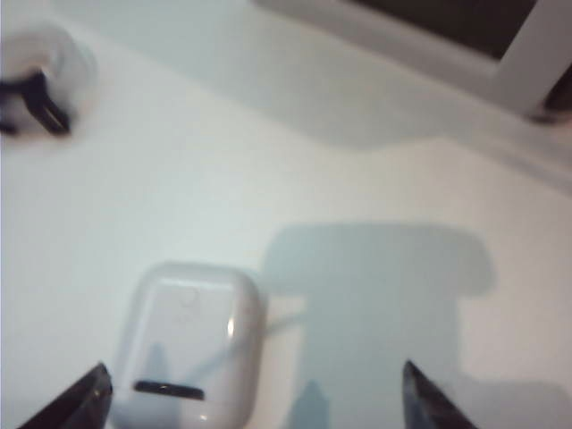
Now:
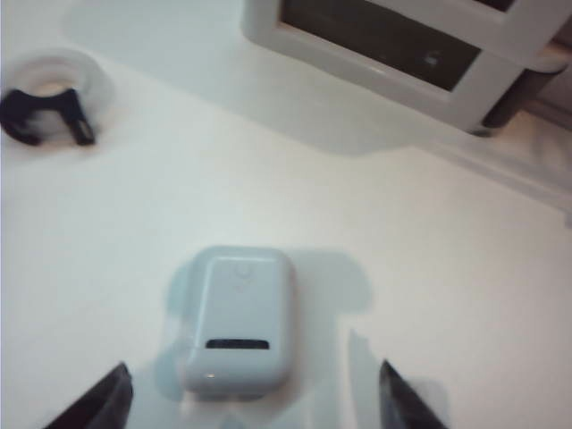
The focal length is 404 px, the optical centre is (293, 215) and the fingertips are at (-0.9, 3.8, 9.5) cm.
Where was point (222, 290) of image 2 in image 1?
[161, 322]
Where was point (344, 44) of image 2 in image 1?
[367, 3]
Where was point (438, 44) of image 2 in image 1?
out of view
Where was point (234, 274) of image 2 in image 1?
[177, 303]
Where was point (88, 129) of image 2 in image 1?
[57, 117]
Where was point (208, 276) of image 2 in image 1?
[148, 305]
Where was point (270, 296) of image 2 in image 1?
[214, 333]
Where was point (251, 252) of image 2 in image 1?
[205, 274]
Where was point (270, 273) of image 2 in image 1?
[217, 304]
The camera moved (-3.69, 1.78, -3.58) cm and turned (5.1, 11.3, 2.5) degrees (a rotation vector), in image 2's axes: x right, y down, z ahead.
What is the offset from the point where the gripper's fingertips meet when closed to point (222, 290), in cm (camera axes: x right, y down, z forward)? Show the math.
In image 1: (161, 322)
Lens distortion: small
Corrected for the turn = (161, 322) rotated by (-5.1, -11.3, -2.5) degrees = (66, 382)
Disparity in x = 66 - 222 = -156 px
Pixels from centre = 66 - 293 = -227 px
Depth = (focal length * move right - pixels from centre * move ahead) / disparity = (404 * (-3.69) - (-227) * (-3.58)) / (-156) = (-1490.76 - 812.66) / (-156) = -2303.42 / (-156) = 14.8 cm
Right of the camera = (x - centre x) * depth / focal length = (222 - 293) * 14.8 / 404 = -2.6 cm
Down from the camera = (y - centre y) * depth / focal length = (290 - 215) * 14.8 / 404 = 2.7 cm
Offset = (right, down, depth) - fingertips = (-2.6, 2.7, 14.8) - (-0.9, 3.8, 9.5) = (-1.7, -1.1, 5.3) cm
Between the fingers? no
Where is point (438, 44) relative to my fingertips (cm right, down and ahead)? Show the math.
In image 1: out of view, so can't triangulate
Depth by eye: about 19.9 cm
Right of the camera = (x - centre x) * depth / focal length = (438 - 293) * 19.9 / 404 = 7.1 cm
Down from the camera = (y - centre y) * depth / focal length = (44 - 215) * 19.9 / 404 = -8.4 cm
Offset = (right, down, depth) - fingertips = (7.1, -8.4, 19.9) - (-0.9, 3.8, 9.5) = (8.0, -12.2, 10.4) cm
Between the fingers? no
